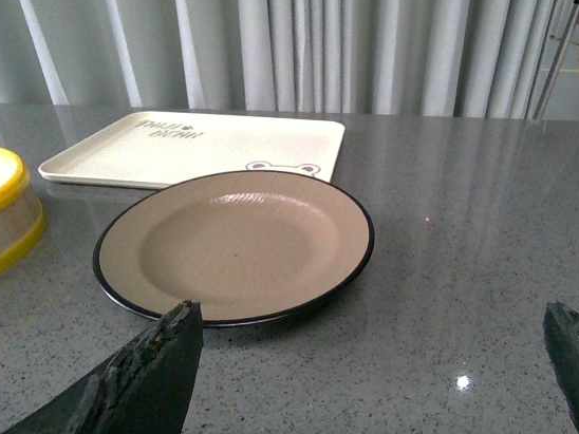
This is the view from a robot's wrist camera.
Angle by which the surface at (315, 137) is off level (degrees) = 3°
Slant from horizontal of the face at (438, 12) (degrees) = 85°
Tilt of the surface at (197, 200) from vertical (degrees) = 56°
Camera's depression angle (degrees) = 30°
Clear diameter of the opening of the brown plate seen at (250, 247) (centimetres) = 20 cm
